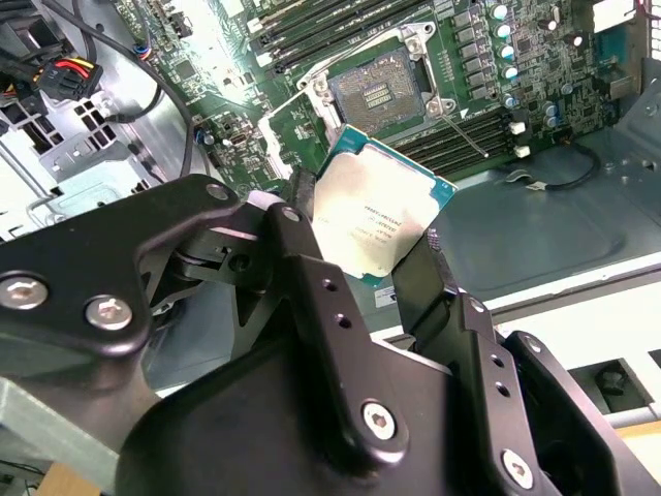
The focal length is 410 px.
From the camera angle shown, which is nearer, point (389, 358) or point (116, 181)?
point (389, 358)

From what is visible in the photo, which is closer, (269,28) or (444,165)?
(269,28)

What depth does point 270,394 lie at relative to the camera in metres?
0.07

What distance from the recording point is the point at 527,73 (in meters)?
0.29

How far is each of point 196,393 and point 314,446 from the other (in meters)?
0.02

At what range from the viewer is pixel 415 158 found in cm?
32.5

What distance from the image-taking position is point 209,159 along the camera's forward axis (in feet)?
1.10

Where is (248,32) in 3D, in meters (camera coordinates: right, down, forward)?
(-0.056, -0.147, 0.279)

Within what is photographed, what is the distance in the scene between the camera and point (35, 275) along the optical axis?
2.43 inches

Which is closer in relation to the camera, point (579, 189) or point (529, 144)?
point (579, 189)

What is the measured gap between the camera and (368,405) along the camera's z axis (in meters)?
0.06

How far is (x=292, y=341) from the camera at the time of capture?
0.08 m

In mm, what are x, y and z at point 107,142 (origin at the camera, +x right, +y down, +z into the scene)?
(-175, -82, 320)

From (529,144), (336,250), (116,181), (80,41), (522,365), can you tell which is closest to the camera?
(522,365)

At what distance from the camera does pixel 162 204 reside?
0.299ft

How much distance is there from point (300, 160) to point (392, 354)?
10.39 inches

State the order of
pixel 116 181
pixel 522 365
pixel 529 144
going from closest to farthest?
pixel 522 365 < pixel 116 181 < pixel 529 144

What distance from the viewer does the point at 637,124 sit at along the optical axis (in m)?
0.25

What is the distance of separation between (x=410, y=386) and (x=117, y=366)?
0.05 meters

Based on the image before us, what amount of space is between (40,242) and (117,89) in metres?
0.30

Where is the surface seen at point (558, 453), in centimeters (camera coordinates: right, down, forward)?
(5.2, 4.7, 9.2)

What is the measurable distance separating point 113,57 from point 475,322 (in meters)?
0.32
